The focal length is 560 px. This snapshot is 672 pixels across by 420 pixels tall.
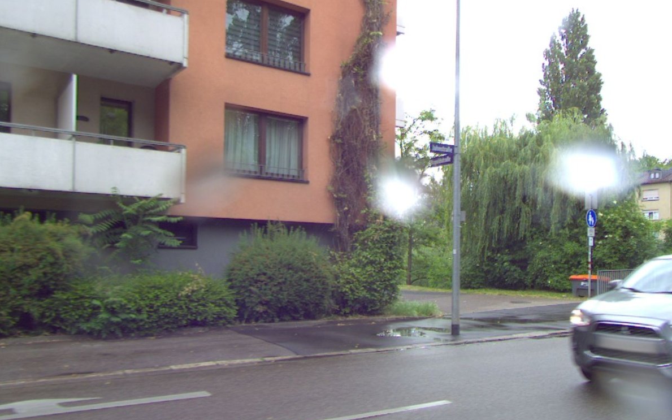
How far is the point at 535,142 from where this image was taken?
26711 mm

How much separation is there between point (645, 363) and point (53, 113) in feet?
38.5

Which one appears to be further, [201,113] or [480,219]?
[480,219]

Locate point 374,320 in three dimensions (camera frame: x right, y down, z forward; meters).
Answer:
(0.92, 2.52, 13.12)

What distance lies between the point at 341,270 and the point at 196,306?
3.80 metres

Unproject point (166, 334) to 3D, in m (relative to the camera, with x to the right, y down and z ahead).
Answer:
(-3.11, 2.20, 9.98)

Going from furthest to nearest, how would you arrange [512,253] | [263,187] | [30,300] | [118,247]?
[512,253] > [263,187] > [118,247] > [30,300]

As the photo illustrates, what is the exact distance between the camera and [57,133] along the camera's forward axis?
11819mm

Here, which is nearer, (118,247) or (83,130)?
(118,247)

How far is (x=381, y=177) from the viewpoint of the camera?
15.7 metres

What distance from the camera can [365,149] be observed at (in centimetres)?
1555

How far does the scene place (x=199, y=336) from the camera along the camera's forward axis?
10.2 meters

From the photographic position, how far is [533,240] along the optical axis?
946 inches

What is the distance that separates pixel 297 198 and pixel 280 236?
2.16 metres

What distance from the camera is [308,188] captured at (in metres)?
14.7

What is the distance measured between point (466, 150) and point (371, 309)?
1506 centimetres

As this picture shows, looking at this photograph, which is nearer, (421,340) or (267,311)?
(421,340)

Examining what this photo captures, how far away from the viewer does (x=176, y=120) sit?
1259 cm

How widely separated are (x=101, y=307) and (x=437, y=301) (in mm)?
11201

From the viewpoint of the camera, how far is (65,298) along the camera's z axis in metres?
9.50

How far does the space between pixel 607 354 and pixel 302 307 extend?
7157mm

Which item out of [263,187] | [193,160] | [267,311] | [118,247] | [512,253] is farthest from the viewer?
[512,253]

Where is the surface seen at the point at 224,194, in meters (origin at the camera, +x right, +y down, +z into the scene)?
(-2.68, -0.34, 13.20)
